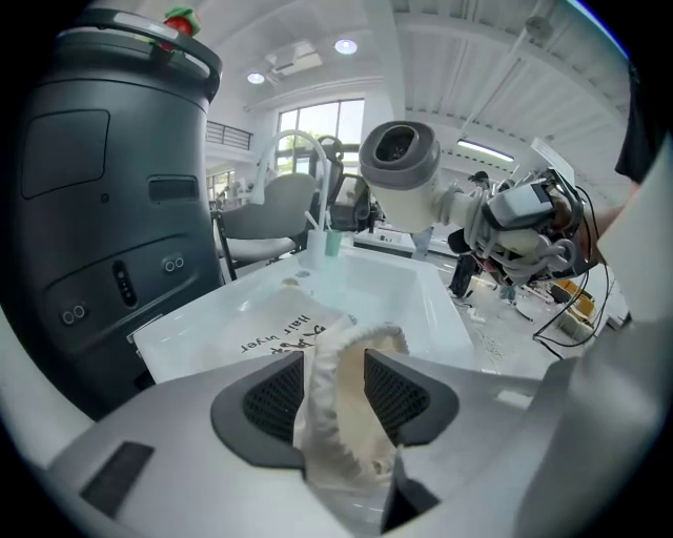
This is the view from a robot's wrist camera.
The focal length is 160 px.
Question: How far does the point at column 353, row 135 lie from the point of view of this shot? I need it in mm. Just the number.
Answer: 4127

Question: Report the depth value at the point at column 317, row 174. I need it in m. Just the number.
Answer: 1.003

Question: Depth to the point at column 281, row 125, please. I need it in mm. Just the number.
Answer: 4849

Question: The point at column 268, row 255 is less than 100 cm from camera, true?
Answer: yep

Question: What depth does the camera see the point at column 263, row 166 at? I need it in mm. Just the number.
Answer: 256

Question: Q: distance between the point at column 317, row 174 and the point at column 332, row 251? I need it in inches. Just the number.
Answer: 28.2

